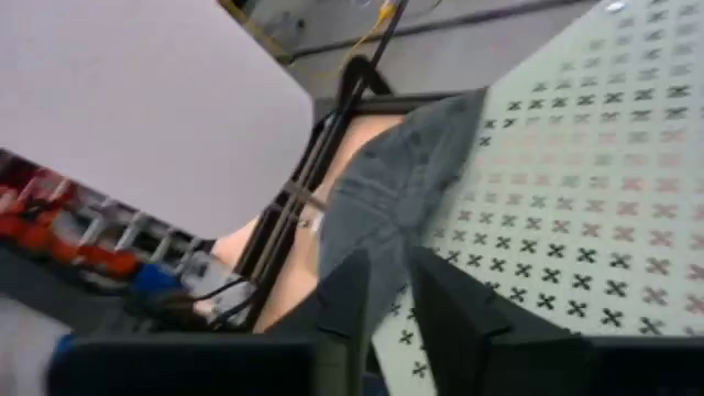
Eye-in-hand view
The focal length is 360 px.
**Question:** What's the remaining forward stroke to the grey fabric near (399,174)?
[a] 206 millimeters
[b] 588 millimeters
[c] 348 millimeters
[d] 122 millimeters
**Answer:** d

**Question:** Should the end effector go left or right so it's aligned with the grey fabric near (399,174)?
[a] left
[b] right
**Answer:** b

